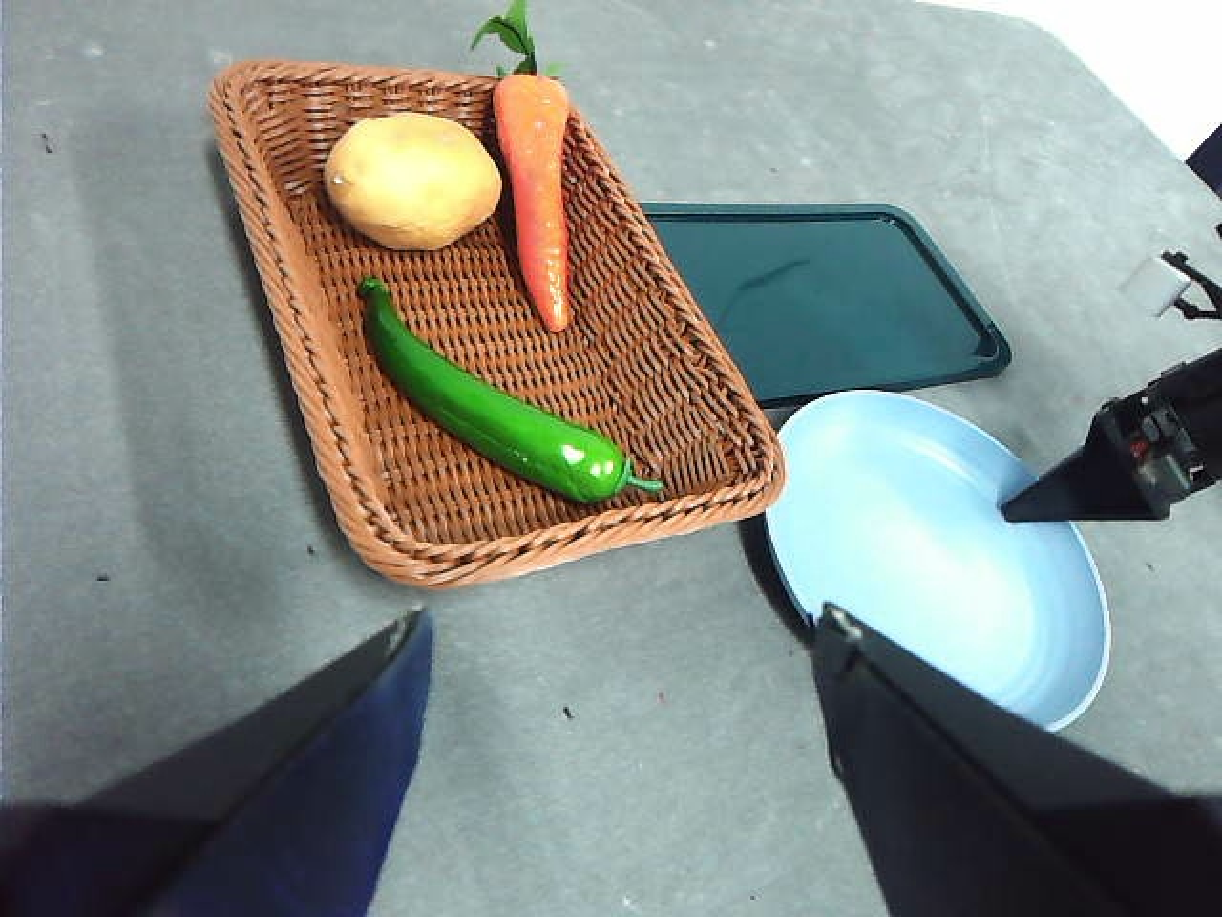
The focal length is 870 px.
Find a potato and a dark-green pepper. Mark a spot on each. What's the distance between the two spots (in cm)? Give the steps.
Potato: pixel (411, 182), depth ~ 40.1 cm
Dark-green pepper: pixel (501, 415), depth ~ 37.1 cm
Gap across the image ~ 11.8 cm
Depth gap = 40.1 - 37.1 = 3.0 cm
Total distance = sqrt(gap across the image**2 + depth gap**2) = sqrt(11.8**2 + 3.0**2) = 12.2 cm
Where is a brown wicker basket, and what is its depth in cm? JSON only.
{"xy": [575, 547], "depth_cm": 32.4}
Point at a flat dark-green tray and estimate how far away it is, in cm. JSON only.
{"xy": [820, 297], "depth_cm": 56.5}
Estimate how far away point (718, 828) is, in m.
0.343
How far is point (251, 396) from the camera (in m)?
0.382
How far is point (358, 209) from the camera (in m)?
0.401
